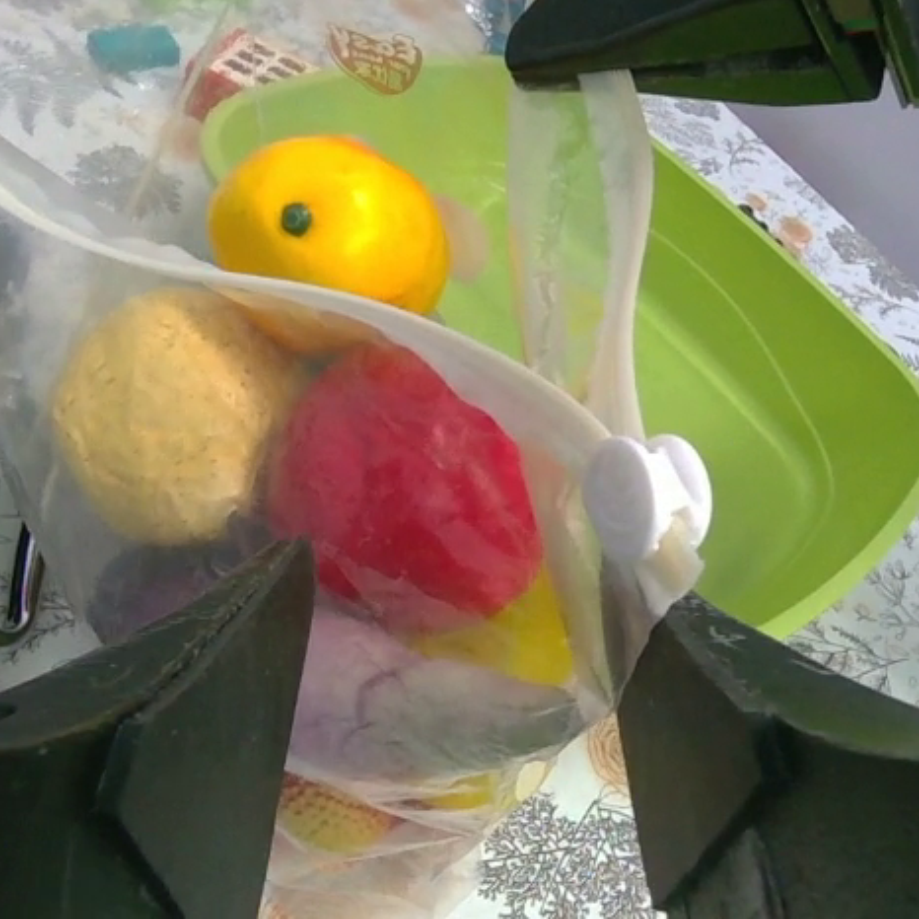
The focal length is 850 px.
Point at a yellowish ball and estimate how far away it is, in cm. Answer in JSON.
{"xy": [180, 385], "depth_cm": 14.8}
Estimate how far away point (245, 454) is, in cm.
15.1
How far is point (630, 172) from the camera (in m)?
0.179
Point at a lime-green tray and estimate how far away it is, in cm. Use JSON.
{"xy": [772, 381], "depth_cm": 50.7}
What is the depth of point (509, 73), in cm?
22.2
